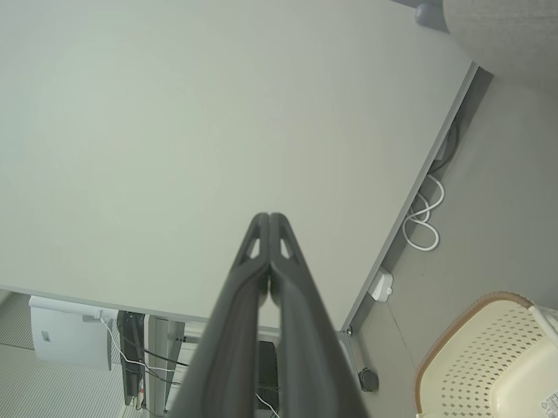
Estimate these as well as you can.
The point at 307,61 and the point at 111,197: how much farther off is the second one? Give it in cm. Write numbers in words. twelve centimetres
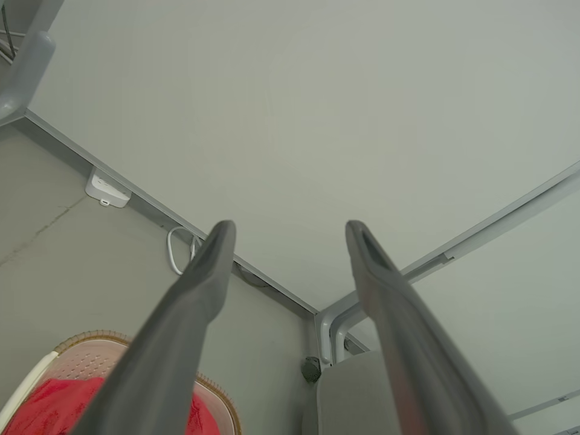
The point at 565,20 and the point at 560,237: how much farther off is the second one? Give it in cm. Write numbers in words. twenty-eight centimetres
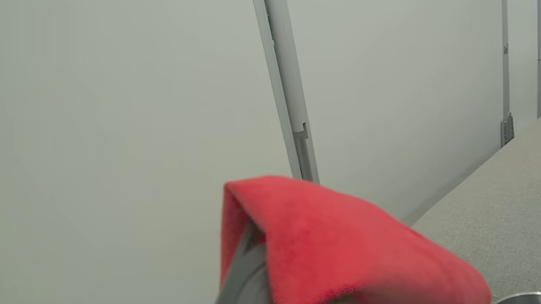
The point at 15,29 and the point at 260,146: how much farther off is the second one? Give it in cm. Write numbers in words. twenty-four centimetres
